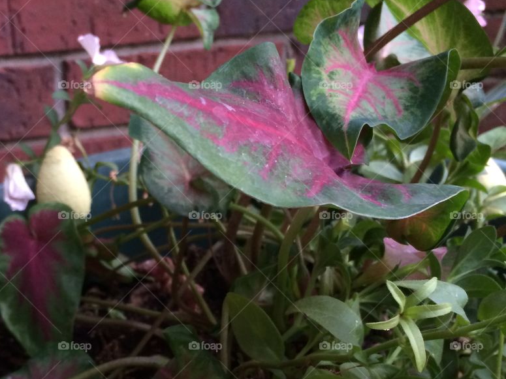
Q: From where this photo was taken, how far away is the red brick near (54, 12)? (Unit: millimetres) Format: JSON
A: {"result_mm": 711}
Q: For this image, determine the depth of the green leaf near (366, 86). (Unit: millimetres) Format: JSON
A: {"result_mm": 411}
Q: Which of the spot at (91, 23) and the caladium leaf near (260, 134) is the camera farther from? Format: JSON
A: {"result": "spot at (91, 23)"}
Q: What's the z-distance of the spot at (23, 286) from the camera? (Unit: millimetres) Format: JSON
A: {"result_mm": 538}
Q: what depth is the spot at (253, 92) at
(Unit: millimetres) Format: JSON
A: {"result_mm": 380}
Q: Would the spot at (57, 66) be more than 300 millimeters from the camera in this shot? Format: JSON
A: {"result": true}
